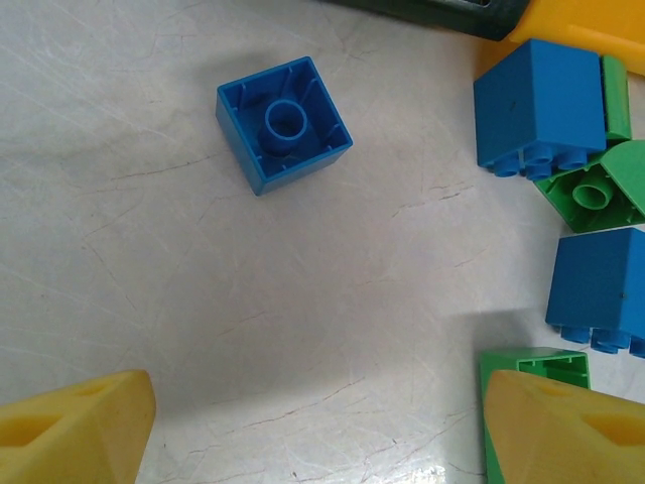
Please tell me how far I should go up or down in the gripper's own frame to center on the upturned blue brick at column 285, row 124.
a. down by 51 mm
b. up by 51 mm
b. up by 51 mm

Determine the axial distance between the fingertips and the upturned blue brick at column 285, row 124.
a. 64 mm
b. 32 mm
a. 64 mm

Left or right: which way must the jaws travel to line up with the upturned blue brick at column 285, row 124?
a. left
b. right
a. left

